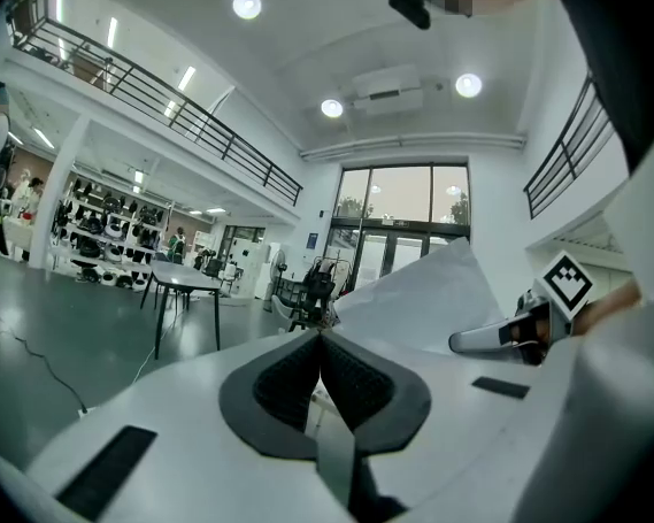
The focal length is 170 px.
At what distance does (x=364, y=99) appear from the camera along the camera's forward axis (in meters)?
2.934

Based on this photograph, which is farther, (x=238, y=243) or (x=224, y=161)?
(x=238, y=243)

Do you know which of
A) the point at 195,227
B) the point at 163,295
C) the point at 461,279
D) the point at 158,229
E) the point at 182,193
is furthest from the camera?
the point at 195,227

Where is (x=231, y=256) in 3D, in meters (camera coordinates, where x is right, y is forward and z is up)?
(-3.566, 5.963, 0.132)

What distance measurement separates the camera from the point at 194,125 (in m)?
2.162

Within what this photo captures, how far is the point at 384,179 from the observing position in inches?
169.91

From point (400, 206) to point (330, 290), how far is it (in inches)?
105.78

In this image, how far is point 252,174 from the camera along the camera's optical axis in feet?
11.913

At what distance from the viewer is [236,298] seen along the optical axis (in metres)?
4.238

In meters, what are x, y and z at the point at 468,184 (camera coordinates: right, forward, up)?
(3.373, 3.257, 1.738)

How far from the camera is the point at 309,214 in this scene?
4.833m

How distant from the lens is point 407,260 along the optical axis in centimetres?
375.2

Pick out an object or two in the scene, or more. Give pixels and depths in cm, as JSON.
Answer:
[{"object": "paper", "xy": [414, 299], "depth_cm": 21.2}]

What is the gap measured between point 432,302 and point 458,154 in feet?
16.027

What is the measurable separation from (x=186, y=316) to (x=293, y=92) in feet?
17.906

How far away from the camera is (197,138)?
2.389m

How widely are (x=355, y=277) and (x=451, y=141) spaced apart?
13.289 ft

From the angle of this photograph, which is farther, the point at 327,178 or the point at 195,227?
the point at 195,227
